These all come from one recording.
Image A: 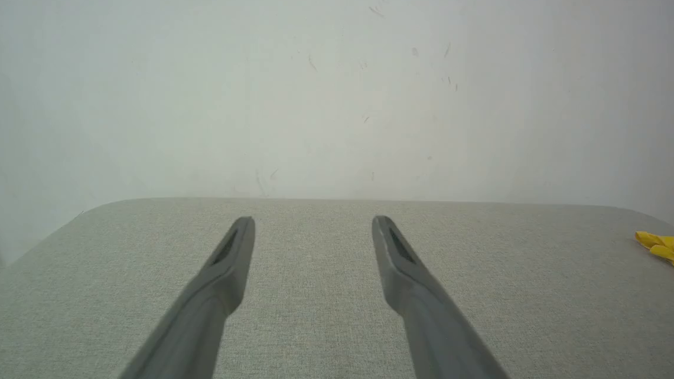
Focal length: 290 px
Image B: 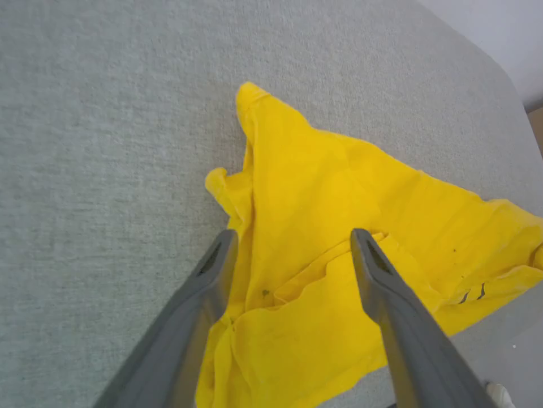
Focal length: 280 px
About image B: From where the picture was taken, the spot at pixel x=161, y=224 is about 0.141 m away.
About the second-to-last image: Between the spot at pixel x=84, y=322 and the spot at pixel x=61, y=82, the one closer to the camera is the spot at pixel x=84, y=322.
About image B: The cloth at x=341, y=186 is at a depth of 0.163 m.
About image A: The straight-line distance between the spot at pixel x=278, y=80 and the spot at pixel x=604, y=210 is 0.654 m.
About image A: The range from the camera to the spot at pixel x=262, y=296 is 0.290 m.
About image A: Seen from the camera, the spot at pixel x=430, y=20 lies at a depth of 0.547 m.
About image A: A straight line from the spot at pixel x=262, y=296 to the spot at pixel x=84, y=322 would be 0.167 m long.
